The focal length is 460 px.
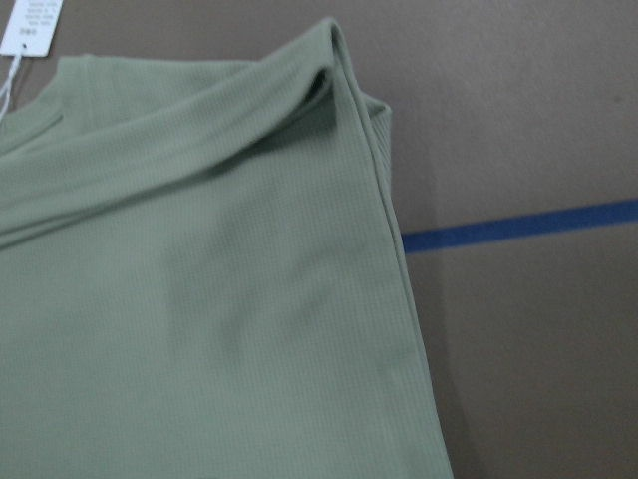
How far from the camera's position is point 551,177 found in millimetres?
211

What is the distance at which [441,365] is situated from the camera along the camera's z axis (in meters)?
0.21

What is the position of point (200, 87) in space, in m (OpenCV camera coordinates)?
(-0.069, -0.086, 0.265)

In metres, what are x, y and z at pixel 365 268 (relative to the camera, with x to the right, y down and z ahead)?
(0.022, 0.015, 0.224)

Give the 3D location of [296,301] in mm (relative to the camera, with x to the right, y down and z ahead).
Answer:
(-12, 32, 230)

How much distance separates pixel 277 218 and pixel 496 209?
0.353 feet

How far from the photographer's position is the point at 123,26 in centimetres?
28.9

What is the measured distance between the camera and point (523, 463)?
0.20 m

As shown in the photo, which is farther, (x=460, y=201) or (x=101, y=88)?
(x=101, y=88)

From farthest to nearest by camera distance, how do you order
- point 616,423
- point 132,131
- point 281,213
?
point 132,131 > point 281,213 > point 616,423

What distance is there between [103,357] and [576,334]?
0.780ft

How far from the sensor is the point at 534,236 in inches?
8.22

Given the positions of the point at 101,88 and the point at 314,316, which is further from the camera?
the point at 101,88

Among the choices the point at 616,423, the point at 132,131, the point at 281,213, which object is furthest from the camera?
the point at 132,131

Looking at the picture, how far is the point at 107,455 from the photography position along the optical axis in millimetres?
243

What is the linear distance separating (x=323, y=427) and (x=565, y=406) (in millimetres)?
107

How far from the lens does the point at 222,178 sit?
9.91 inches

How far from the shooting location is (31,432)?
0.26m

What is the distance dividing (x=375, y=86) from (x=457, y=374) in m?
0.15

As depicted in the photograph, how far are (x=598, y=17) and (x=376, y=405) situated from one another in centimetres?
21.0

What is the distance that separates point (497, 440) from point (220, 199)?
0.584 feet

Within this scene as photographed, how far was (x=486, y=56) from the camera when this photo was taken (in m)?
0.23

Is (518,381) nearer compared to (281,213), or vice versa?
(518,381)
